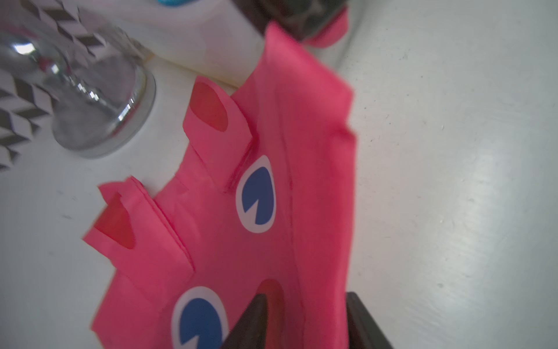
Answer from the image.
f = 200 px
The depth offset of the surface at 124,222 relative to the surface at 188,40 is 33 millimetres.
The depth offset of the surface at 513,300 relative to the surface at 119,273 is -63 millimetres.
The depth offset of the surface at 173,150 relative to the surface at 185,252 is 42 millimetres.
